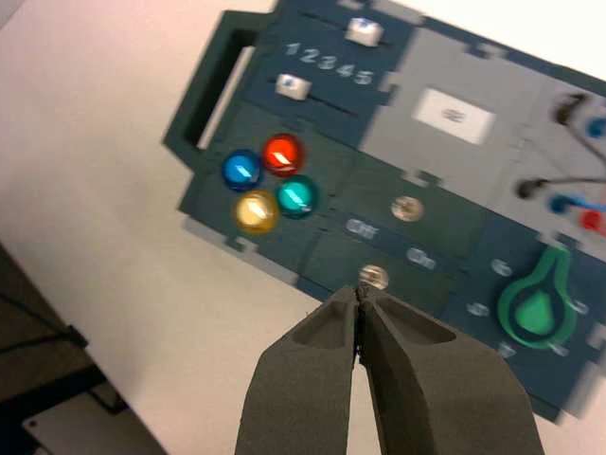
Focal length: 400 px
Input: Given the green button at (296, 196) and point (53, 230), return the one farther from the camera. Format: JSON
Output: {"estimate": "point (53, 230)"}
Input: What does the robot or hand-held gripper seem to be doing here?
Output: It seems to be working at a task board fitted with buttons, sliders and plugs.
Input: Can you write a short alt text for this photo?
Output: A dark gripper above a pale surface holding a panel of coloured buttons, sliders and connectors.
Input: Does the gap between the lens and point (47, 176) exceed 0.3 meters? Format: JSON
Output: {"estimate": true}
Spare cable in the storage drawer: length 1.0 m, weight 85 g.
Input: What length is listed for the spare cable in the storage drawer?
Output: The spare cable's length is listed as 1.0 m.
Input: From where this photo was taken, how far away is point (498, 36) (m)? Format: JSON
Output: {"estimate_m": 0.349}
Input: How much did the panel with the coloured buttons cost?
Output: The photo doesn't show what the panel cost, so I can't tell.
